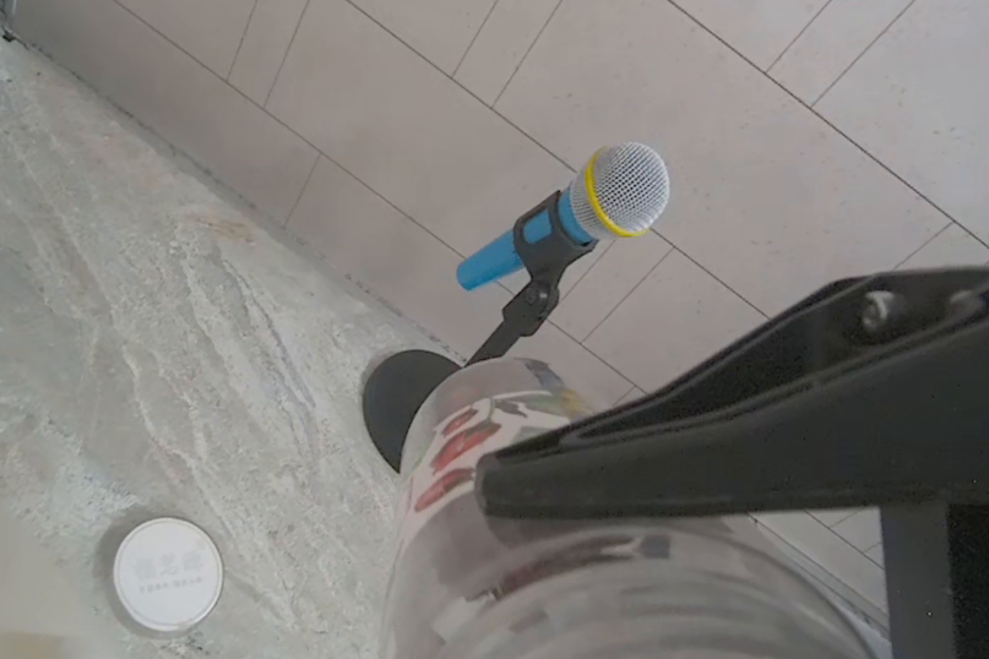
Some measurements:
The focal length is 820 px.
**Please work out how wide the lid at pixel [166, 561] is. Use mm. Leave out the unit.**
62

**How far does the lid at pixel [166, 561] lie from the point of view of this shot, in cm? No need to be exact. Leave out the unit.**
48

